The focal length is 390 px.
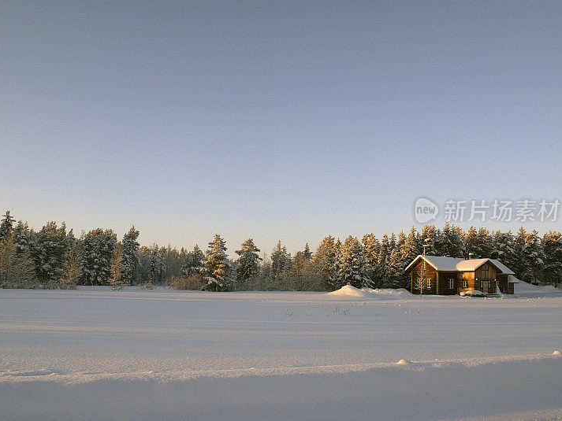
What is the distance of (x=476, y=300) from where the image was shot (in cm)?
3437

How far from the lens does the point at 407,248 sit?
6022 cm

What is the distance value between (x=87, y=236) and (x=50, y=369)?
185 ft

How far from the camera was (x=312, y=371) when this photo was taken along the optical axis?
5.10 m

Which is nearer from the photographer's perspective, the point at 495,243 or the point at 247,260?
the point at 247,260

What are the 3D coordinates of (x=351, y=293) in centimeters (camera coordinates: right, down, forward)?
(661, 781, 3681)

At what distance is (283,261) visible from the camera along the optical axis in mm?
76706

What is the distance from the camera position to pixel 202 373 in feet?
16.1

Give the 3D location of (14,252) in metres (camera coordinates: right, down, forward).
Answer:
(-27.58, 4.41, 39.77)

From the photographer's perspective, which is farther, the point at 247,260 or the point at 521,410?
the point at 247,260

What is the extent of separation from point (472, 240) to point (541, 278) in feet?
51.7

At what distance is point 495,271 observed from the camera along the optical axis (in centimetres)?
5014

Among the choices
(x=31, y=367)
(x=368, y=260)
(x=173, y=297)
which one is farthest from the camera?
(x=368, y=260)

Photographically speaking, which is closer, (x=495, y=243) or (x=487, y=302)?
(x=487, y=302)

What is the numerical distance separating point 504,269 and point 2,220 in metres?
67.1

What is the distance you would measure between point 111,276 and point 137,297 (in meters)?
28.2

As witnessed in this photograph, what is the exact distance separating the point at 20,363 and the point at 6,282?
3905 centimetres

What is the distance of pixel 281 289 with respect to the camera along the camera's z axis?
48724 millimetres

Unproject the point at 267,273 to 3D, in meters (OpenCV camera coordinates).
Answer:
(-2.44, 11.40, 70.22)

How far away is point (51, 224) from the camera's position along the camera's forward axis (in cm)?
5398

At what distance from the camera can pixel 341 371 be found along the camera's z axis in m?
5.15

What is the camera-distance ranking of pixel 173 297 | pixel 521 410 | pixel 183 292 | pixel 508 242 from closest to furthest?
pixel 521 410 < pixel 173 297 < pixel 183 292 < pixel 508 242

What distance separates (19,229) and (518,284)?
77.0 metres
